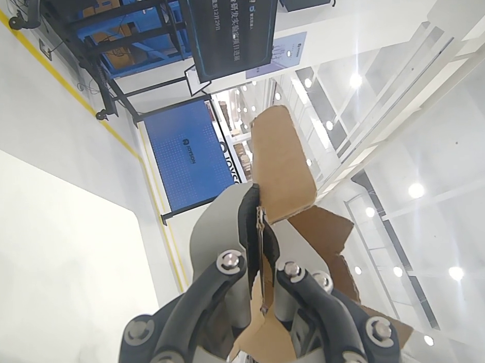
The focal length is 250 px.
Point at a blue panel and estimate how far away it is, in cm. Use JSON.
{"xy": [187, 156], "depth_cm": 326.7}
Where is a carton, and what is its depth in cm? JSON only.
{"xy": [283, 162], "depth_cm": 12.2}
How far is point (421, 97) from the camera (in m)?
3.97
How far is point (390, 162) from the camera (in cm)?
521.5
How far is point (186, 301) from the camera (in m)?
0.08
